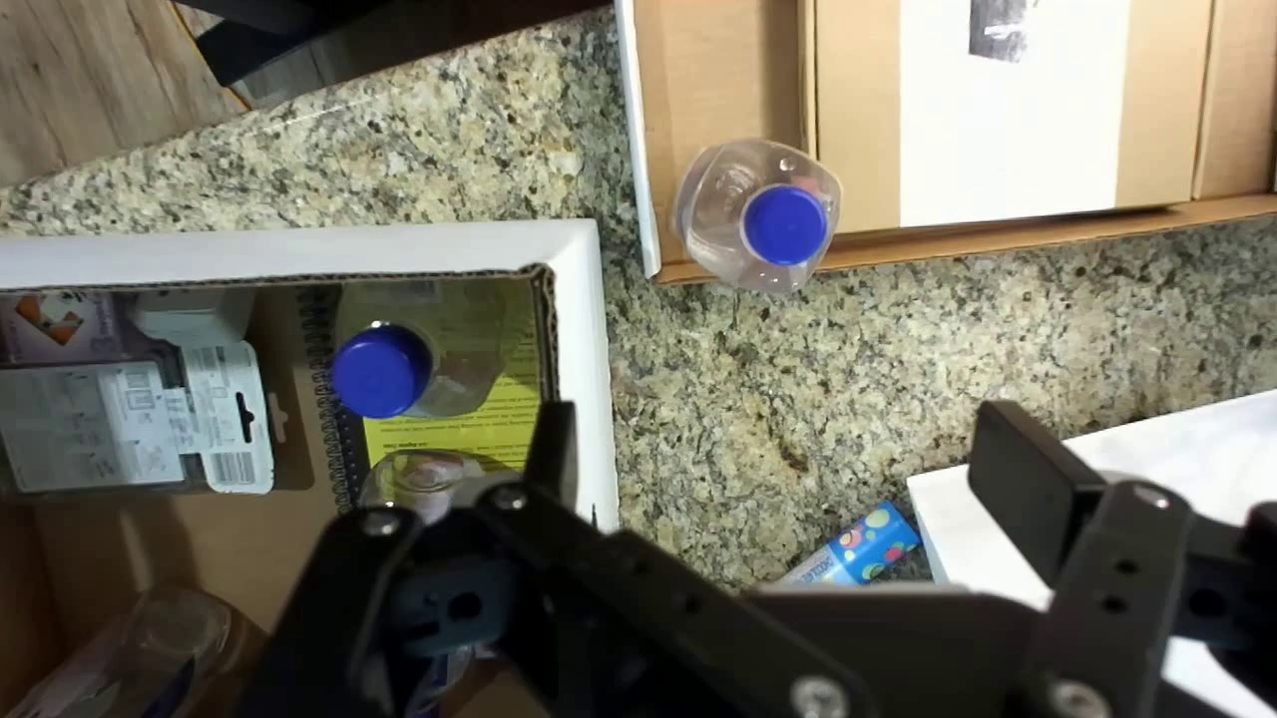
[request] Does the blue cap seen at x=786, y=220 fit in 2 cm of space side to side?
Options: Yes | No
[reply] No
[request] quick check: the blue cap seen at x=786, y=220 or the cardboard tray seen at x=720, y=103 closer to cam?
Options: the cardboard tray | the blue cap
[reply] the blue cap
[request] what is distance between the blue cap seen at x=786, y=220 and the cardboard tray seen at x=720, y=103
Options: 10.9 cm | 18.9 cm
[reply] 18.9 cm
